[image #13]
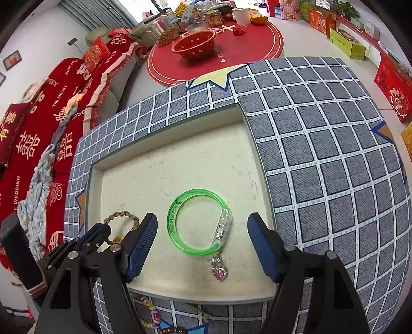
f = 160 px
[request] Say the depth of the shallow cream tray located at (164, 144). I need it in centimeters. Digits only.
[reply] 22.9
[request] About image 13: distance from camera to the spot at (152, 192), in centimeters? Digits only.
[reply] 21.5
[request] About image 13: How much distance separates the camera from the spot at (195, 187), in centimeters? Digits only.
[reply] 19.2
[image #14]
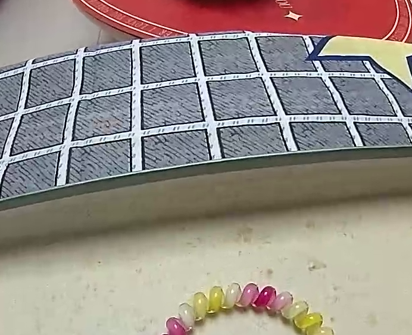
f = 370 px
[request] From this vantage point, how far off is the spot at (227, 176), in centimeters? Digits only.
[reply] 14.1
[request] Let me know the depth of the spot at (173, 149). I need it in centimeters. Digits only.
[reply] 18.6
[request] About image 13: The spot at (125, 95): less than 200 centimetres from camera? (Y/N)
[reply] Y
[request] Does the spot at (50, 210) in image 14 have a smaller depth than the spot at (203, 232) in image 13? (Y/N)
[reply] Y
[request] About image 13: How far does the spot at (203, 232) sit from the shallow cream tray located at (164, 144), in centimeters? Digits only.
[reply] 13.8
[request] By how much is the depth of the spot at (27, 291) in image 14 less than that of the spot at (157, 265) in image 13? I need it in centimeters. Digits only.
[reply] 4.0
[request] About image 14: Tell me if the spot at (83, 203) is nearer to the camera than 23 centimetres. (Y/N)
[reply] Y
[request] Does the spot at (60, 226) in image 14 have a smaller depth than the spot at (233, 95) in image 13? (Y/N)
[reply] Y
